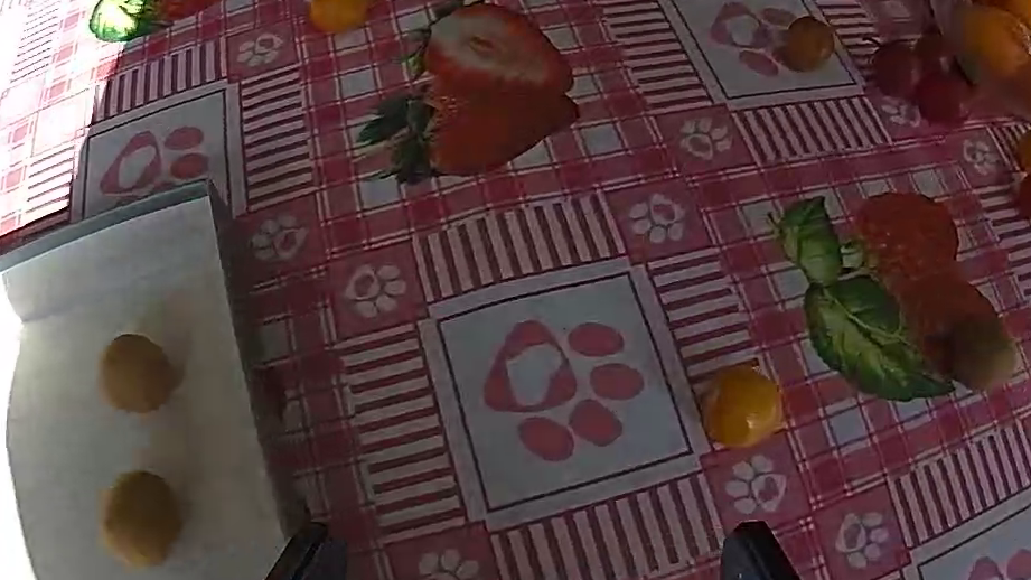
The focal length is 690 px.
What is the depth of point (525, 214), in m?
0.223
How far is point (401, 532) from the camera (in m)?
0.192
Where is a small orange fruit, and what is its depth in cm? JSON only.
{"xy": [740, 409], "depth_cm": 18.9}
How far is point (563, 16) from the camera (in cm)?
25.5
